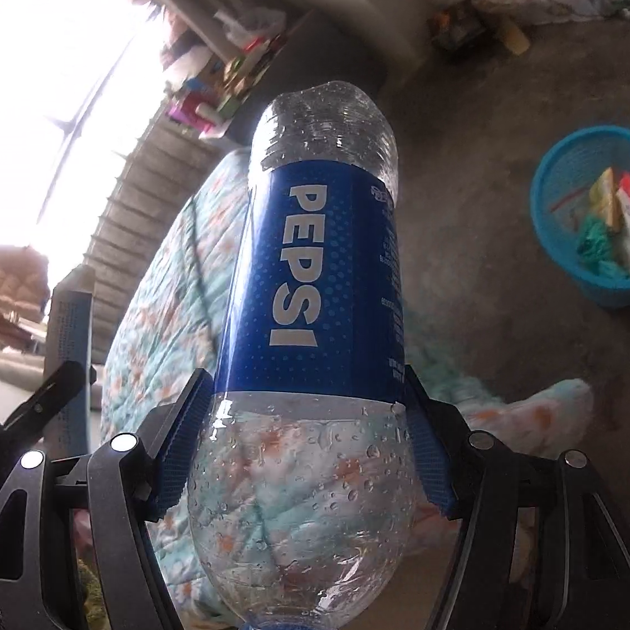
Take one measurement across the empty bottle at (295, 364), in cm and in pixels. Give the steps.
Physical size ≈ 5.4 cm
Edges: (219, 364), (403, 364)
Apparent size = 403 − 219 = 184 px
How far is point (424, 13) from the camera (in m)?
0.87
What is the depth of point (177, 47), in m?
1.19
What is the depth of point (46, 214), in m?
1.83
